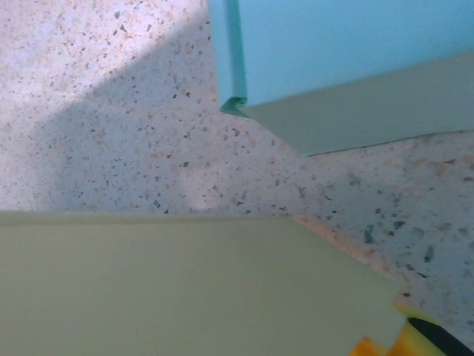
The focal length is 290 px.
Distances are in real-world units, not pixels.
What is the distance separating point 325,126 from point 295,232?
0.038m

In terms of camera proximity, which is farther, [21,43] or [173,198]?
[21,43]

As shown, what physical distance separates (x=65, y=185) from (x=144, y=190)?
0.087 m

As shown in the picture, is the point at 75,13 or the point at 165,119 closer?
the point at 165,119

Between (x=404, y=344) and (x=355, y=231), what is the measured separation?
4.0 centimetres

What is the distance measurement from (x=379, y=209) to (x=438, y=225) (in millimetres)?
15

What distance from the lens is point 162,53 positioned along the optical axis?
13.8cm

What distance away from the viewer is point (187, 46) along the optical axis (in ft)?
0.422

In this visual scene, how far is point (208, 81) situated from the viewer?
12.3 cm

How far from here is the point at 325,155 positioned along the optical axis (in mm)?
96

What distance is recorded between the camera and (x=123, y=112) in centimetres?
15.8

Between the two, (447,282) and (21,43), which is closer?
(447,282)

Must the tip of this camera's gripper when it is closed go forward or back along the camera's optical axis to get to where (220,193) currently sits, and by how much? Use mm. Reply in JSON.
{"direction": "forward", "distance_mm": 29}

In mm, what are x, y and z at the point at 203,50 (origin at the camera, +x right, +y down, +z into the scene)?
(-15, -56, 124)

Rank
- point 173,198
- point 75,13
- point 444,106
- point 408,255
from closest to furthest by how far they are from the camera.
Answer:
point 444,106, point 408,255, point 173,198, point 75,13

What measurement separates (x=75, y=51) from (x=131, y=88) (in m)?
0.067

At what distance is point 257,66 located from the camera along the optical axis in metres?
0.061

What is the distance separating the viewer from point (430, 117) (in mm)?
67

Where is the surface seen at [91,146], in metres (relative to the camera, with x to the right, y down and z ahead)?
(-0.090, -0.021, 0.177)

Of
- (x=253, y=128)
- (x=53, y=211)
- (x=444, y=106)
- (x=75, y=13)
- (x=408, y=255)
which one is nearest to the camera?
(x=444, y=106)

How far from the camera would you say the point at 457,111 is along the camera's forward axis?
0.063m

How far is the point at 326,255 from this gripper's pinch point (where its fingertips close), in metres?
0.029

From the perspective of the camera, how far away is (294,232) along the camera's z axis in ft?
0.311

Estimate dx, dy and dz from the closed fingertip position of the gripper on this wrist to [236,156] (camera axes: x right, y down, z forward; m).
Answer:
(-0.002, -0.045, 0.023)

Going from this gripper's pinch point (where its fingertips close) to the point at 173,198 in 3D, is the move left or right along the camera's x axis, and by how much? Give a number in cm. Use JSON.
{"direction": "left", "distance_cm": 3.2}

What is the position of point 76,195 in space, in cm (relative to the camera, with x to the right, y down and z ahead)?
(-10.8, 0.9, 19.1)
